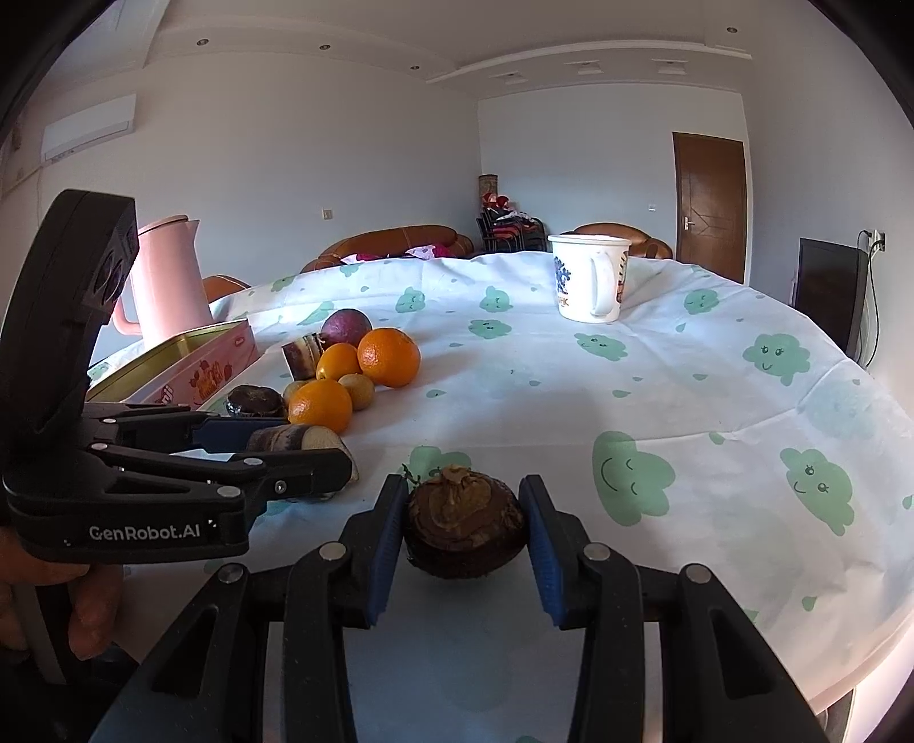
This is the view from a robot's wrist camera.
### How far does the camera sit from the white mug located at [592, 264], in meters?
~0.338 meters.

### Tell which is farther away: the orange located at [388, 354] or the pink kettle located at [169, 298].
The pink kettle.

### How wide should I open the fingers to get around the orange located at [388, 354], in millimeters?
~46 millimeters.

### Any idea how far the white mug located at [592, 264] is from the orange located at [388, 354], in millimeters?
~239 millimeters.

